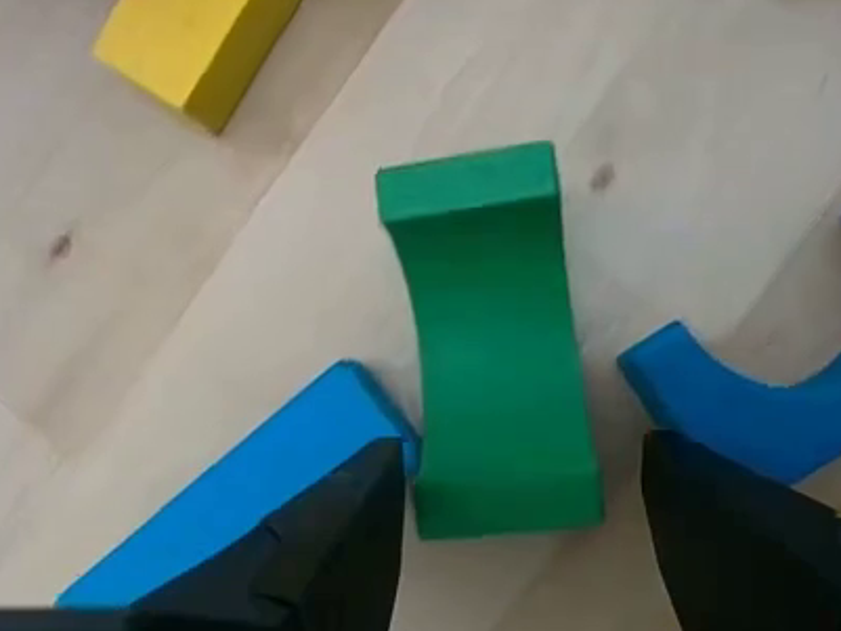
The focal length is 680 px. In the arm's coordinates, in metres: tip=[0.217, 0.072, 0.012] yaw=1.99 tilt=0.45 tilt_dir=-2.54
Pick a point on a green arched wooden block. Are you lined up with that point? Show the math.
Green arched wooden block: at (491, 340)
Where the gripper would land: (517, 475)
Offset right in the image ≈ -0.005 m
Offset up in the image ≈ 0.022 m
Image right, in the arm's axes = (cos(yaw), sin(yaw)) = (cos(1.99), sin(1.99)) = (-0.407, 0.913)
Image up, in the arm's axes = (-sin(yaw), cos(yaw)) = (-0.913, -0.407)
Move = offset right · image right + offset up · image up = -0.005 · (-0.407, 0.913) + 0.022 · (-0.913, -0.407) = (-0.018, -0.014) m
New position = tip + move = (0.217, 0.072) + (-0.018, -0.014) = (0.199, 0.058) m
Distance to move = √((-0.018)² + (-0.014)²) = 0.023 m
Lined up (within 0.02 m)? 0.023 ≥ 0.02, so no
